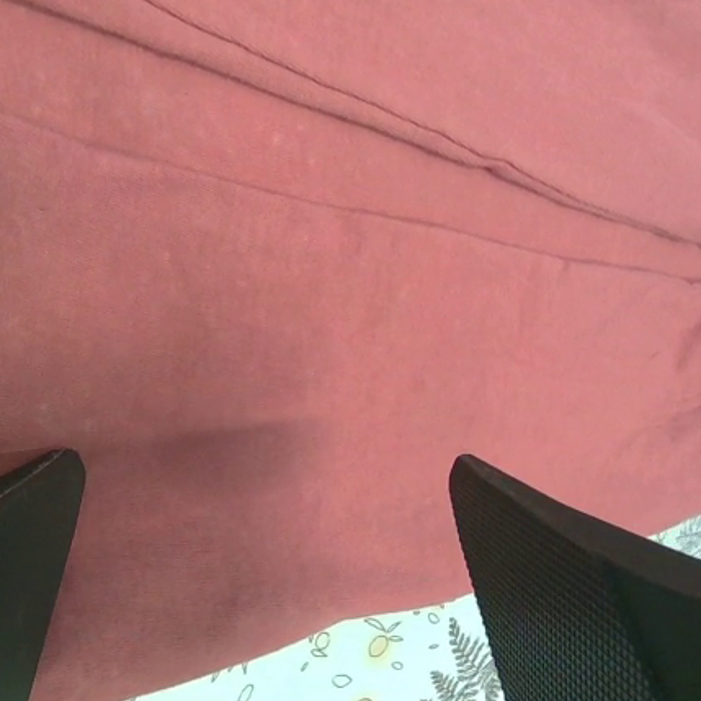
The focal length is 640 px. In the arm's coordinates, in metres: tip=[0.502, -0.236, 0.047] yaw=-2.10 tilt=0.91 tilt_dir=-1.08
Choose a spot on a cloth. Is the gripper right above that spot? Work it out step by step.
Cloth: pixel (273, 252)
Where the gripper would land: (204, 443)
Error right in the image: about 0.020 m
Error up in the image: about 0.051 m
Image right, in the arm's axes = (cos(yaw), sin(yaw)) = (cos(-2.10), sin(-2.10)) = (-0.505, -0.863)
Image up, in the arm's axes = (-sin(yaw), cos(yaw)) = (0.863, -0.505)
Move = error right * image right + error up * image up = 0.020 * (-0.505, -0.863) + 0.051 * (0.863, -0.505) = (0.034, -0.043) m
Goal = tip + move = (0.502, -0.236) + (0.034, -0.043) = (0.536, -0.279) m
Length of the move = sqrt(0.034^2 + (-0.043)^2) = 0.055 m
Lined up (within 0.02 m)? 0.055 >= 0.02, so no
